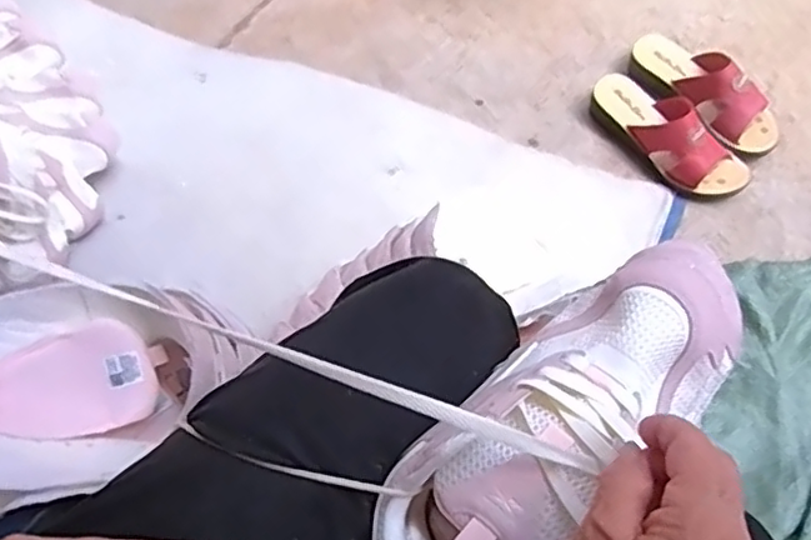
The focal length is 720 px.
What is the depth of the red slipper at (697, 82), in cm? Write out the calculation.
Opposite edges: (642, 36), (777, 143)
Real size across the line of sight ≈ 23.0 cm
Size in the image = √((777 − 642)² + (143 − 36)²) = 172 px
Depth = focal length × real size ÷ size in the image = 720 × 23.0 ÷ 172 = 96.3 cm
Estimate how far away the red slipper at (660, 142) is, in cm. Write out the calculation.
Opposite edges: (604, 76), (735, 193)
Real size across the line of sight ≈ 22.6 cm
Size in the image = √((735 − 604)² + (193 − 76)²) = 176 px
Depth = focal length × real size ÷ size in the image = 720 × 22.6 ÷ 176 = 92.5 cm
